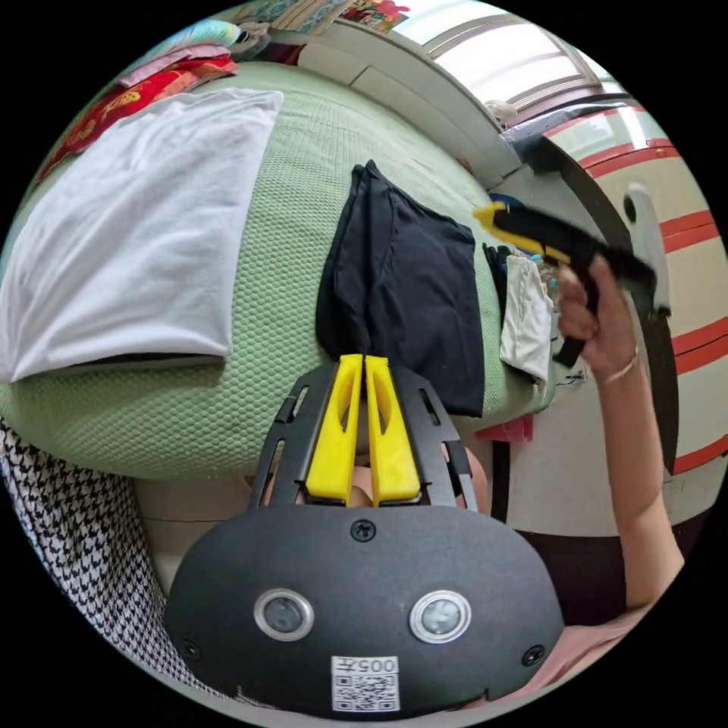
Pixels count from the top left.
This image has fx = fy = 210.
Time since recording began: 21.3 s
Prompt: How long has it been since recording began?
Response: 21.3 s

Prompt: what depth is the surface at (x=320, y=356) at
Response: Approximately 24.4 centimetres.

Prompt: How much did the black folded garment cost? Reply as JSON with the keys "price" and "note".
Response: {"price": null, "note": "The price can't be told from the photo."}

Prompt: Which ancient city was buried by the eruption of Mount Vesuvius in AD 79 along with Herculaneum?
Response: Pompeii was buried along with Herculaneum.

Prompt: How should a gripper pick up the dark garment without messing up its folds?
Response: Pinch a folded edge gently and lift slowly.

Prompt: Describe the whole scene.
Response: A wide fisheye view shows a bed with a green textured cover and several pieces of clothing and fabric laid on it, including white, black and red ones. A black gripper with yellow fingers is in the foreground, and a person's hand holds another black and yellow device on the right. A bright window and cream furniture with red stripes are in the background.

